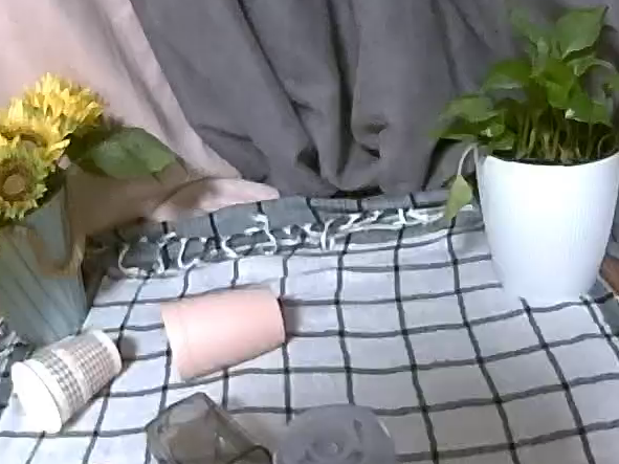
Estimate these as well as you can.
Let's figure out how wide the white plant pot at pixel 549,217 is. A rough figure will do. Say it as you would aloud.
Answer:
twelve centimetres
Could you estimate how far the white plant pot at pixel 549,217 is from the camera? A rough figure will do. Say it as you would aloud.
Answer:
fifty-six centimetres
